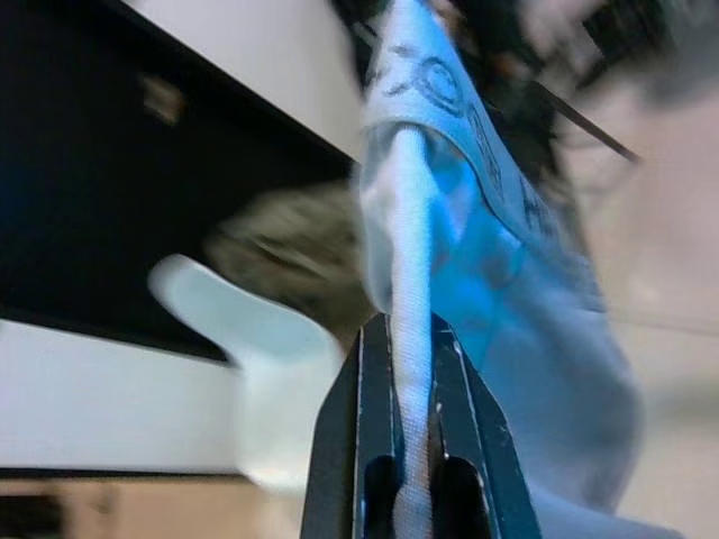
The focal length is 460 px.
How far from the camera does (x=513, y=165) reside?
0.171 meters

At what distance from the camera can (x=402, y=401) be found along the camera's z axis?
76 mm

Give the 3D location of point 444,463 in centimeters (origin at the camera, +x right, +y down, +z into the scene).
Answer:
(1.2, 2.9, 6.7)

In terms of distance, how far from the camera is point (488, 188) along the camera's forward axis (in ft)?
0.452

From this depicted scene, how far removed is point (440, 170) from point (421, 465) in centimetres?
7.6

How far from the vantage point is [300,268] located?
3.833 ft

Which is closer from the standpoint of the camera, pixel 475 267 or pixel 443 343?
pixel 443 343

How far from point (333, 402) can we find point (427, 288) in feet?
0.090

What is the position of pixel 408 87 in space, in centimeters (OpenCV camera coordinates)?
(1.2, -4.7, 11.8)

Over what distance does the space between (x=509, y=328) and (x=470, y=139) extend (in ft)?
0.220

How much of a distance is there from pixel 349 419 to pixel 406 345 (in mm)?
17

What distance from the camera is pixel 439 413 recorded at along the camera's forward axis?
0.073 meters

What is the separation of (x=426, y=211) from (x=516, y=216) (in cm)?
7.1

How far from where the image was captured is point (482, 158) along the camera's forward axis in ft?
0.441

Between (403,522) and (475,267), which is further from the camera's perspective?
(475,267)

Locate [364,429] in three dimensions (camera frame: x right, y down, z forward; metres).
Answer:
(0.000, 0.025, 0.071)

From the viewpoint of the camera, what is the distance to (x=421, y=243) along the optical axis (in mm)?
92

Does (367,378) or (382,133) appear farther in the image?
(382,133)

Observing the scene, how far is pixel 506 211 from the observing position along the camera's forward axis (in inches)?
5.92

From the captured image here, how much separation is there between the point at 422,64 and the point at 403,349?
0.271ft

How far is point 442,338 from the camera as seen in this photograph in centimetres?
8.7
